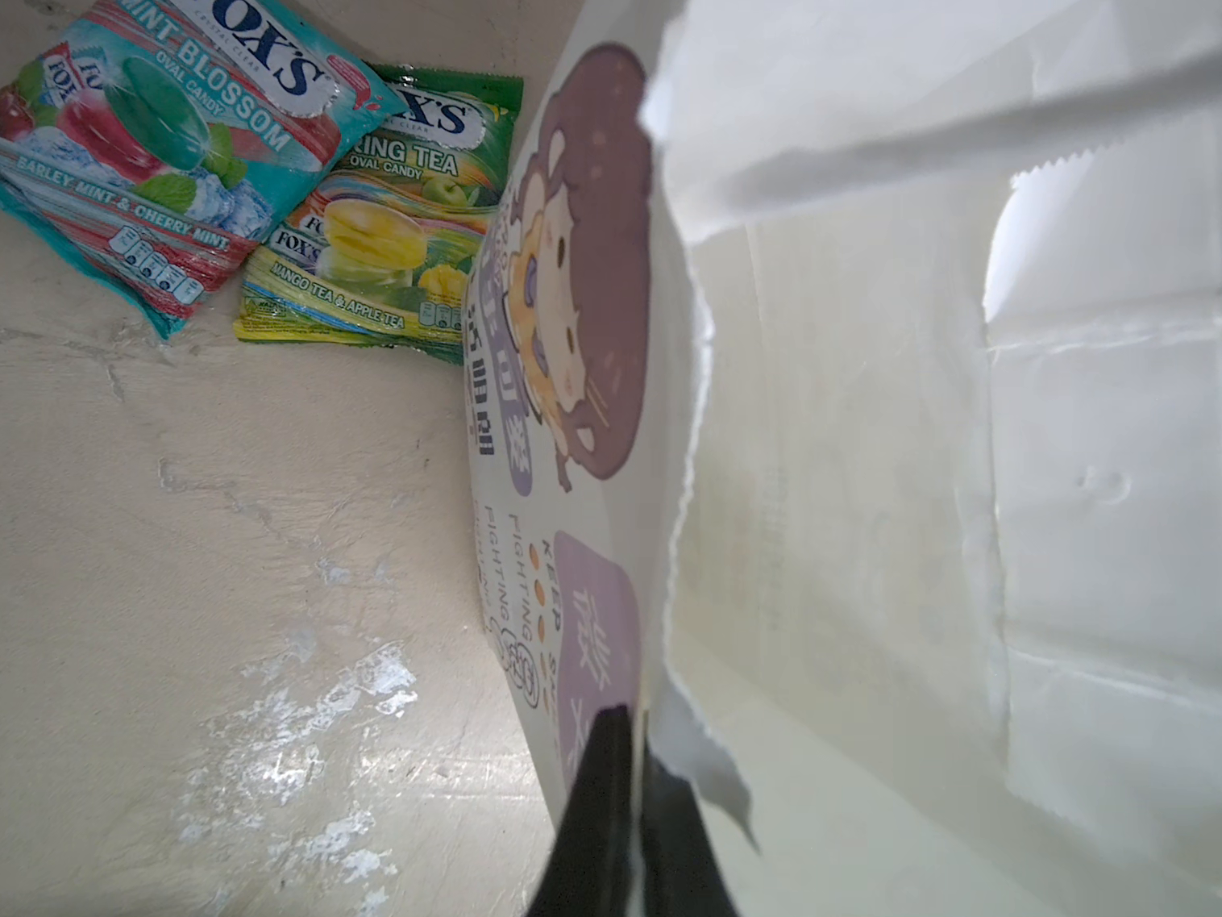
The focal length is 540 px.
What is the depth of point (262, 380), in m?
0.289
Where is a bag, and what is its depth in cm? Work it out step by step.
Location: (190, 107)
Opposite edges: (50, 243), (286, 8)
Size in pixels = √((286 − 50)² + (243 − 8)²) = 333 px
True size ≈ 15.5 cm
Depth = focal length × true size / size in pixels = 540 × 15.5 / 333 = 25.1 cm
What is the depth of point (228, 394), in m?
0.283
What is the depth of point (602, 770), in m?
0.075
